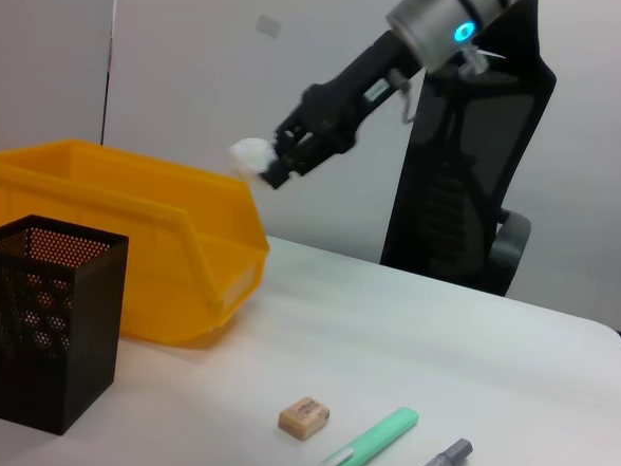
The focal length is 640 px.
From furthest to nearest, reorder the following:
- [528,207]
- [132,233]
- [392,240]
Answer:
[528,207]
[392,240]
[132,233]

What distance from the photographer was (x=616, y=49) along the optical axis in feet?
6.349

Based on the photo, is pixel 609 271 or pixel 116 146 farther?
pixel 609 271

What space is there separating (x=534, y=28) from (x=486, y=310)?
108.4cm

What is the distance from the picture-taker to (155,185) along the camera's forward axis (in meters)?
0.602

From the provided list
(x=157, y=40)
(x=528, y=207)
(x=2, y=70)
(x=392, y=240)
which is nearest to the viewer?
(x=2, y=70)

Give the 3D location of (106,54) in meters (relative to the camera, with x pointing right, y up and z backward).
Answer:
(-0.256, 0.224, -0.809)

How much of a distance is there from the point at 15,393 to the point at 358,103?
315mm

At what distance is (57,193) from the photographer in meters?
0.486

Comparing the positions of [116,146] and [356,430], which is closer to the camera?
[356,430]

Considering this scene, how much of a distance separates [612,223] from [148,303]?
77.11 inches

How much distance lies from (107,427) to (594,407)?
15.71 inches

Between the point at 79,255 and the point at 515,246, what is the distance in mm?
1029

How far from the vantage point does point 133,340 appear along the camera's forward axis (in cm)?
51.4

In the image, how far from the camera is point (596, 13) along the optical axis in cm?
190.1

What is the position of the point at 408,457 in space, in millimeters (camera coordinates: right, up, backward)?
(65, -151, -436)

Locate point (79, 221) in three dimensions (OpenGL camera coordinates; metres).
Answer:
(-0.177, 0.009, -0.494)

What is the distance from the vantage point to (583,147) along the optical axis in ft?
6.644

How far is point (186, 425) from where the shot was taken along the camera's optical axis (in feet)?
1.385

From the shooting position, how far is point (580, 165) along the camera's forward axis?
204.5 cm

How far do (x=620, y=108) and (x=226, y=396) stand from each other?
1.894m

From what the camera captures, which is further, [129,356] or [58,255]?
[129,356]

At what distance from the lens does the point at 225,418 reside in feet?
1.433
